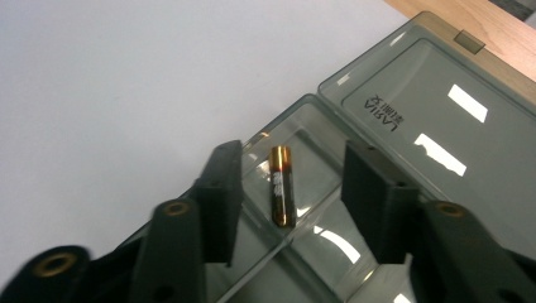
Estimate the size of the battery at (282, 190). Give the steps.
Actual span ≈ 4.9 cm
Edge pixels: (280, 145), (284, 226)
Span in the image = √((284 − 280)² + (226 − 145)²) = 81 px
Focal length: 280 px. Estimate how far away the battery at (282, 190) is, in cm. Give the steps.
Depth = focal length × actual span ÷ span in the image = 280 × 4.9 ÷ 81 = 16.9 cm
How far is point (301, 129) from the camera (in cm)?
19.0
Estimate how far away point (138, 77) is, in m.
0.20
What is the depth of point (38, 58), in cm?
21.0
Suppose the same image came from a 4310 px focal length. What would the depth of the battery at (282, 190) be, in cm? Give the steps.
Depth = focal length × actual span ÷ span in the image = 4310 × 4.9 ÷ 81 = 260.7 cm
